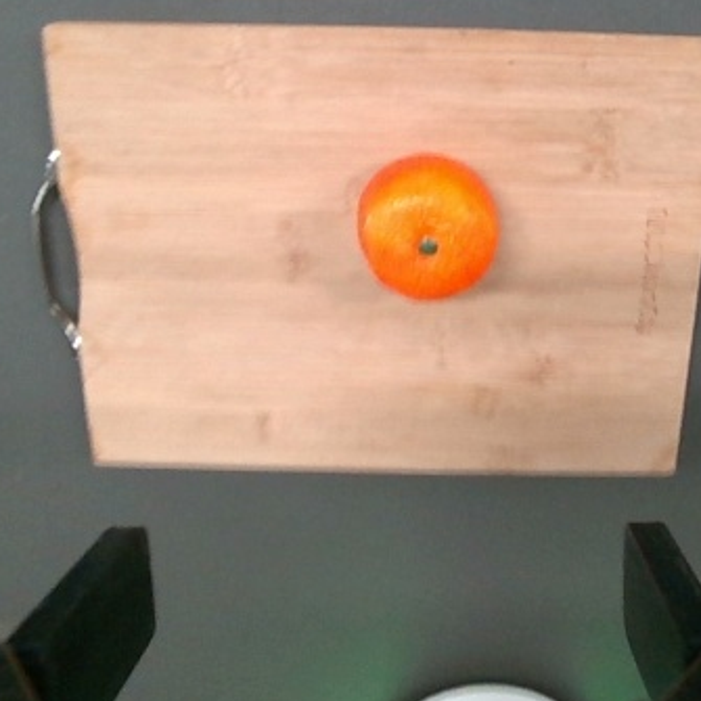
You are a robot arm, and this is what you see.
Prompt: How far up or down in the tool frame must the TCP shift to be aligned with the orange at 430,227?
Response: Up 64 millimetres.

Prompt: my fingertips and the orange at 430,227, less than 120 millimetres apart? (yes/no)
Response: No.

